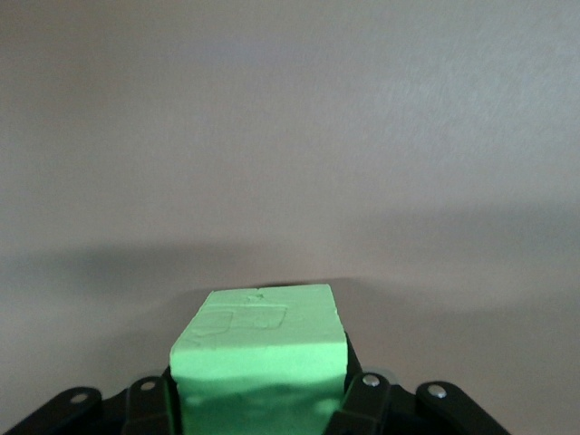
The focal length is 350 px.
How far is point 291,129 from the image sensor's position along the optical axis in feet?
0.65

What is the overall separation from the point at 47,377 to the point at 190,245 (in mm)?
131

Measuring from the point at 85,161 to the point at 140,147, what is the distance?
3.5 centimetres

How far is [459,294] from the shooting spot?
0.662ft

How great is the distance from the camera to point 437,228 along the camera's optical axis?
0.20 m

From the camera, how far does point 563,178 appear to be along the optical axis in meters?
0.19

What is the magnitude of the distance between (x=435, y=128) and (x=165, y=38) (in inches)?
6.25

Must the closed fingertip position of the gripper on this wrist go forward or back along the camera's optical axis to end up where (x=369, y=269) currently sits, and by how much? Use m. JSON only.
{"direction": "forward", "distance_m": 0.040}

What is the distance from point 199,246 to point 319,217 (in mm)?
73

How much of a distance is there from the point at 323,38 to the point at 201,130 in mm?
84

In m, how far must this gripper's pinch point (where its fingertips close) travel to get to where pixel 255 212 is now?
0.08

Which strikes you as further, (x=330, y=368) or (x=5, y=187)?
(x=5, y=187)

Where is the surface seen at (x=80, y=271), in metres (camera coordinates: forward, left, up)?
(0.214, 0.130, -0.032)

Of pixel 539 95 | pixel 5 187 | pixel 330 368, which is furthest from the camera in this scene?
pixel 5 187

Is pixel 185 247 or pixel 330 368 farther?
pixel 185 247

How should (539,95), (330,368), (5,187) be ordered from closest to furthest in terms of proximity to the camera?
(330,368)
(539,95)
(5,187)

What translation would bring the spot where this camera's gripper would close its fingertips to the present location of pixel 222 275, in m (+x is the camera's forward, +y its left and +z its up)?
(0.045, 0.031, 0.026)

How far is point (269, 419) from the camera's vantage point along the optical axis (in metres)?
0.12

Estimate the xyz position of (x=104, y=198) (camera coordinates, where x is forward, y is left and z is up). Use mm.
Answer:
(208, 112, 12)

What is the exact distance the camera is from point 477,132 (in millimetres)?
192

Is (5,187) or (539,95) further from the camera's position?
(5,187)

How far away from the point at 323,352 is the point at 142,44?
18.9cm

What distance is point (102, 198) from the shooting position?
0.21 meters

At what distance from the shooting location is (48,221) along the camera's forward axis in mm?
212

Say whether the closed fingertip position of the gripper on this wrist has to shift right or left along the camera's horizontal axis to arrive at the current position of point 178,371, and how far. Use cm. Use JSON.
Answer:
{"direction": "left", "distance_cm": 2.8}

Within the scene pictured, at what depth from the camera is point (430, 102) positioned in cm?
19.1

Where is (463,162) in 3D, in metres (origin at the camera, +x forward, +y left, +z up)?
(0.194, -0.095, 0.031)
